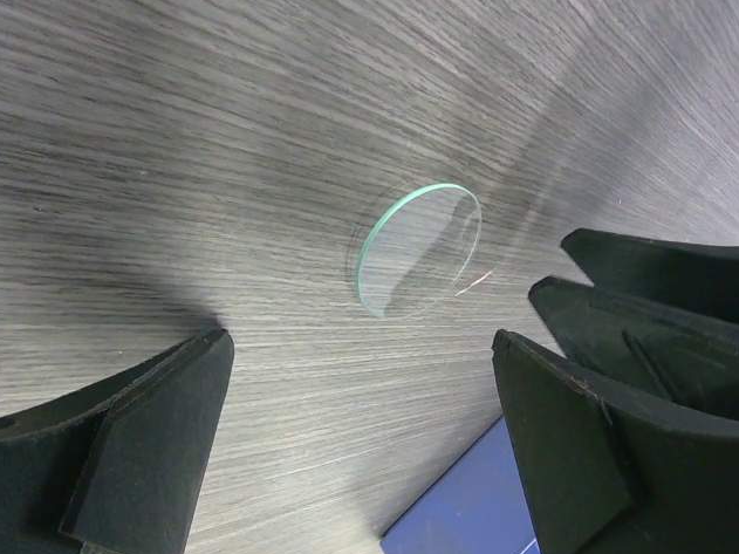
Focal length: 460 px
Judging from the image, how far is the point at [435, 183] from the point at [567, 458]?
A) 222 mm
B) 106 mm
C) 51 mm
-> B)
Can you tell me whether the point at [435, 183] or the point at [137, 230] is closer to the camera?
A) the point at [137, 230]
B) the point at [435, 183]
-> A)
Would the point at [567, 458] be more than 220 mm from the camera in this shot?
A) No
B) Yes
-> A)
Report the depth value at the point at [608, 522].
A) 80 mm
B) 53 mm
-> A)
